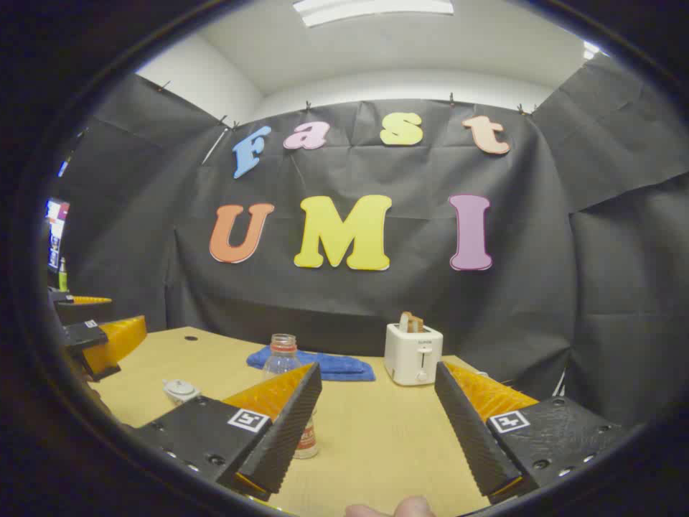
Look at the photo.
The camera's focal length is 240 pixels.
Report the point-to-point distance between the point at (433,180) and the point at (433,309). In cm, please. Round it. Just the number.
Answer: 57
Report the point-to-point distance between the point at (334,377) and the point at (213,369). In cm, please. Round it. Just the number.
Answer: 36
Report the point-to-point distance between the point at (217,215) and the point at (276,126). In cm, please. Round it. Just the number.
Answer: 70
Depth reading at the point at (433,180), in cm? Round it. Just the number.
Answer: 82
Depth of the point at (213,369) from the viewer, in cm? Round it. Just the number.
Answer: 51
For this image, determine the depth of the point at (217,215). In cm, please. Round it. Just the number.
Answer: 104
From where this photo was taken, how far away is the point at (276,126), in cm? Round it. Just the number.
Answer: 115
